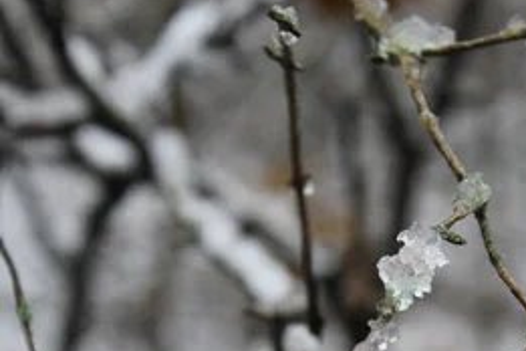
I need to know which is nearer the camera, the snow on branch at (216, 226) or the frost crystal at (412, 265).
The frost crystal
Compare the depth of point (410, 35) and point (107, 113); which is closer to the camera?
Point (410, 35)
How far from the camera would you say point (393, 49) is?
12.7 inches
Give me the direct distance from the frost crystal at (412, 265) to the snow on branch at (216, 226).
7.4 inches
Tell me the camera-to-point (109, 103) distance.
19.0 inches
